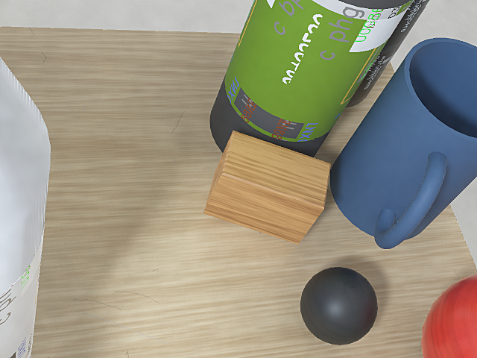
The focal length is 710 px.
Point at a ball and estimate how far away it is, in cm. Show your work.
Position in the image: (338, 306)
Edges: (300, 306), (377, 306)
Apparent size = 377 - 300 = 77 px
True size: about 4.1 cm
Depth = focal length * true size / apparent size = 710 * 4.1 / 77 = 37.8 cm
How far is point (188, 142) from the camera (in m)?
0.458
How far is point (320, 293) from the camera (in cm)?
38.3
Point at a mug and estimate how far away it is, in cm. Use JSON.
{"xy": [412, 145], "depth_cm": 38.9}
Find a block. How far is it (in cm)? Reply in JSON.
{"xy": [267, 188], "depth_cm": 39.8}
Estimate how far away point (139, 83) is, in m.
0.473
